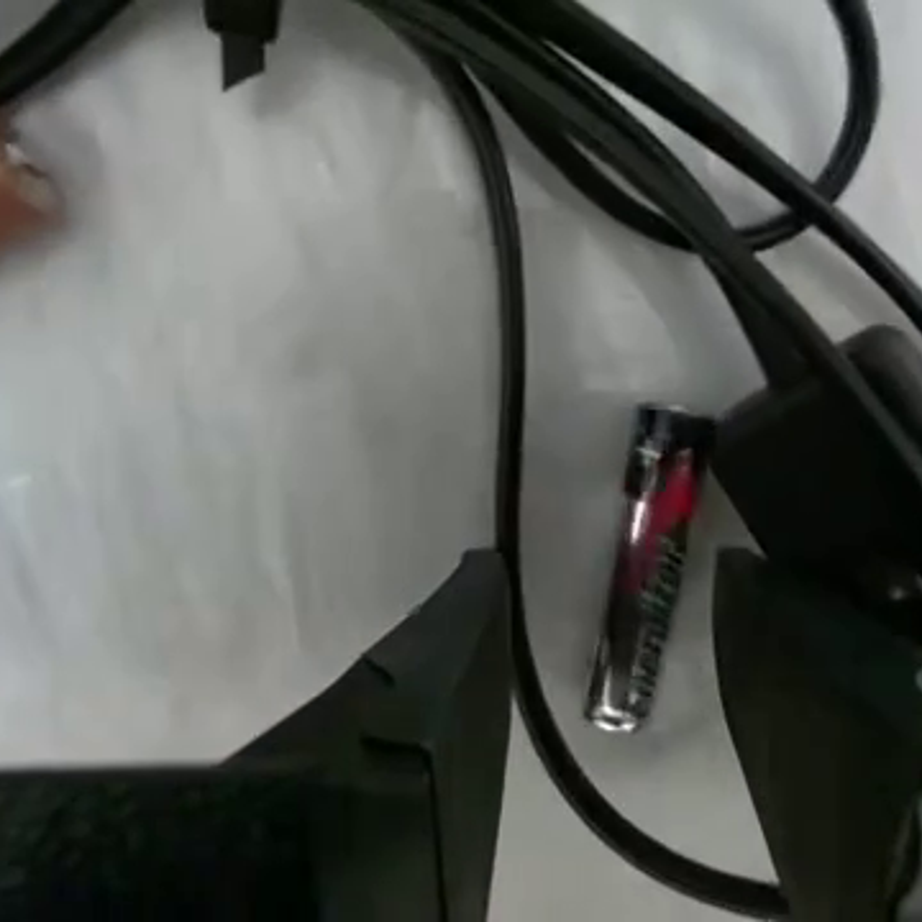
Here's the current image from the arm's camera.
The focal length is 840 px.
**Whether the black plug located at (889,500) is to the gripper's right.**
Yes

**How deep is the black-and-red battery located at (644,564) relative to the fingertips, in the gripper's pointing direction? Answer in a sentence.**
To be level with the black-and-red battery located at (644,564), the gripper must still advance 1 cm.

